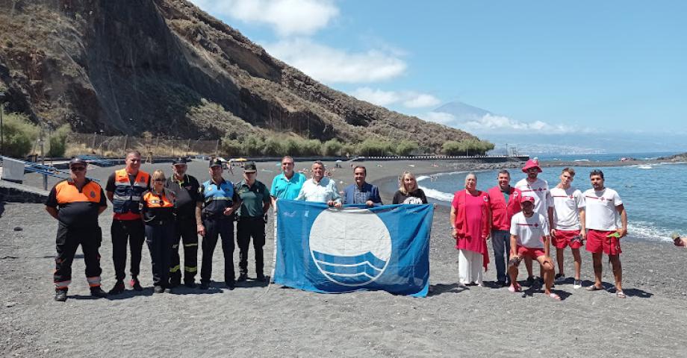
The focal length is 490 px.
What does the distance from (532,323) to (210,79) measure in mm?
72936

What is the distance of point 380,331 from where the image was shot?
5.43 metres

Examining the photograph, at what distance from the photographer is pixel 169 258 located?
268 inches

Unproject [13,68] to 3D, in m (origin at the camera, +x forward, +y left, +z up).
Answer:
(39.84, 26.80, 8.99)

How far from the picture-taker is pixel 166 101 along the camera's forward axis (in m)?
59.5

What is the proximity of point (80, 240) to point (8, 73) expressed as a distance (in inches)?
1604

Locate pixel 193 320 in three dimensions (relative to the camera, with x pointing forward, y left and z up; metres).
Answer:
(5.81, 1.78, -1.67)

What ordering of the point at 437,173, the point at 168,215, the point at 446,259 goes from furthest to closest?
the point at 437,173 → the point at 446,259 → the point at 168,215

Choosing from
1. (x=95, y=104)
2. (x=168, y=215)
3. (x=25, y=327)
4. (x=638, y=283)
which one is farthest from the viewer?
(x=95, y=104)

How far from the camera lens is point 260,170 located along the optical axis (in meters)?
41.9

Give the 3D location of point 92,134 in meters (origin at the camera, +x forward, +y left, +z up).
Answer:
(40.06, 20.49, 3.62)

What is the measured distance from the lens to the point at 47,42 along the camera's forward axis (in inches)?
1729

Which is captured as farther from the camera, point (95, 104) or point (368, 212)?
point (95, 104)

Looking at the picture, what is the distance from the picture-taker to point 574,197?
7281 mm

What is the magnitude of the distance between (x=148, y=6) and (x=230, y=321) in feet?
219

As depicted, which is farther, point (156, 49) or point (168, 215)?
point (156, 49)

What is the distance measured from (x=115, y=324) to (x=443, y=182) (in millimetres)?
42225

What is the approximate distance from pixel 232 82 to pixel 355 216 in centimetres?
7590

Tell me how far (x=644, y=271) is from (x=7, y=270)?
11.6 metres

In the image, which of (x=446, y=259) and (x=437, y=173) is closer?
(x=446, y=259)

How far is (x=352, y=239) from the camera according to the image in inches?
279

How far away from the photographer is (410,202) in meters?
7.07

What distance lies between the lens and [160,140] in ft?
166
